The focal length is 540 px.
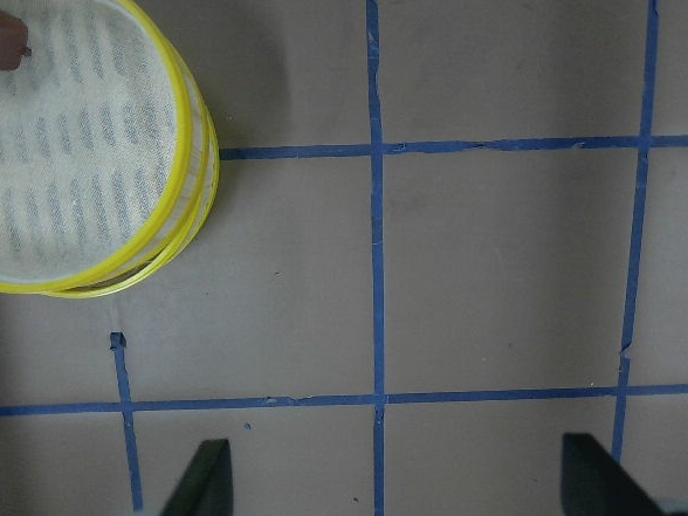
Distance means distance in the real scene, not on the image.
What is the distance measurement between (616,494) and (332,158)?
39.5cm

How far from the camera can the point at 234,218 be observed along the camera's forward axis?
49.1cm

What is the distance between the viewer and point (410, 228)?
19.32 inches

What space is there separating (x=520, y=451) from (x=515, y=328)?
130mm

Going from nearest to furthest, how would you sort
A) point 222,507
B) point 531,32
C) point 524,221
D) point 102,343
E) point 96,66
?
point 222,507 → point 96,66 → point 531,32 → point 524,221 → point 102,343

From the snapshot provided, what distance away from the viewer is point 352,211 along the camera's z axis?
19.23 inches

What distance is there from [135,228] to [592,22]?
1.320 ft

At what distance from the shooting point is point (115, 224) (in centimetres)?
39.7

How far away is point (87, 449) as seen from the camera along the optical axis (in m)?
0.54

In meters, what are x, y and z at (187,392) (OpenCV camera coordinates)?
(-0.150, 0.130, 0.528)

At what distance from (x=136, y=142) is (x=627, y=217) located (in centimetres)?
41.7

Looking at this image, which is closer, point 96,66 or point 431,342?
point 96,66

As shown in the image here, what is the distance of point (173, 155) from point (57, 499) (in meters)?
0.39

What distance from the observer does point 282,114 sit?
1.542 ft

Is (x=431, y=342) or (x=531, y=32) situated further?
(x=431, y=342)

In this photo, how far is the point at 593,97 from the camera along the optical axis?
45.9 cm

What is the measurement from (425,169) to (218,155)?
18.0cm

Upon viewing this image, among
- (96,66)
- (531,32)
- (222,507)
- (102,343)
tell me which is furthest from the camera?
(102,343)

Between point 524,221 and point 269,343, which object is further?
point 269,343

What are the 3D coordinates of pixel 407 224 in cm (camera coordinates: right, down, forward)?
(5.8, -3.1, 49.0)

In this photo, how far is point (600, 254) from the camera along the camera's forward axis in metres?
0.49

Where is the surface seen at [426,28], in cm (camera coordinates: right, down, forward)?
(6.9, -19.2, 45.1)

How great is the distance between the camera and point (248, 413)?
1.749 ft
